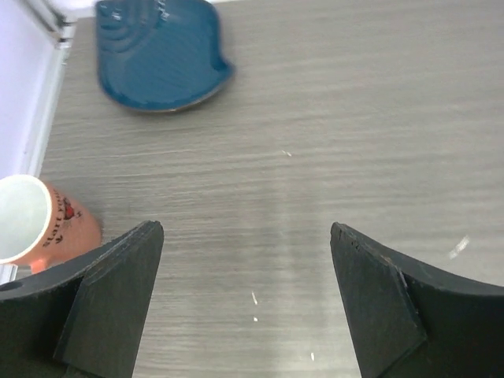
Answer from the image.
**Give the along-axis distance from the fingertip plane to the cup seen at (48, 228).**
4.3 centimetres ahead.

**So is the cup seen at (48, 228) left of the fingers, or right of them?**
Easy: left.

